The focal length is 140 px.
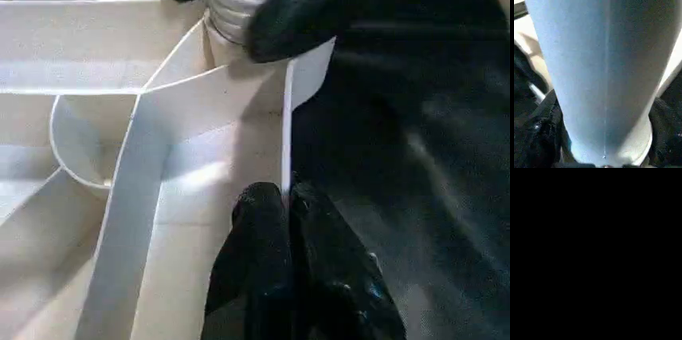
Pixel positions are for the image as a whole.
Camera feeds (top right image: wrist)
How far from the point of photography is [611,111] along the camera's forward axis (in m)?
0.058

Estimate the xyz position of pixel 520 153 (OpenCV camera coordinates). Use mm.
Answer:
(-32, 28, 54)

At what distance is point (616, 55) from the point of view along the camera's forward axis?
4.3 centimetres

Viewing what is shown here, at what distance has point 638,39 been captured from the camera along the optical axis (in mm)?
41

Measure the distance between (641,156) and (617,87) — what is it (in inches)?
2.00

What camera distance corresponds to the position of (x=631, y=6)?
0.036 metres

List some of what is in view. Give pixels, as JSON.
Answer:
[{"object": "leg", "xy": [606, 70]}]

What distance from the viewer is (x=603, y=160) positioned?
3.09 inches

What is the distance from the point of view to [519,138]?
60 millimetres

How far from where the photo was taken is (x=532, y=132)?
0.062m

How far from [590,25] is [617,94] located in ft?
0.086

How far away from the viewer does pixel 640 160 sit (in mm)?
77

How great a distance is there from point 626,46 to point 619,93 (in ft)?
0.059

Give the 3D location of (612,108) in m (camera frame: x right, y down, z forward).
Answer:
(0.006, 0.010, 0.057)
